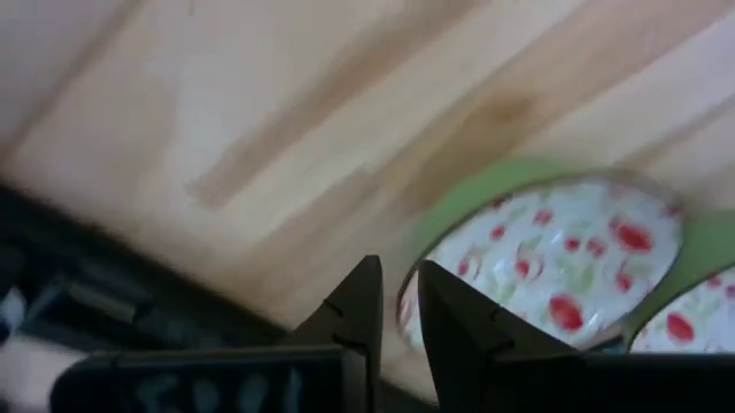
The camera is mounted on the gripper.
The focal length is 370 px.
1. How far in front of the end effector tip, along its axis, is the wooden board at (256,138)? Tell me briefly.
6.0 centimeters or so.
2. The wooden board at (256,138): lateral and vertical shift needed to align the TCP? Tell me briefly.
5.8 centimeters to the left and 3.0 centimeters up.
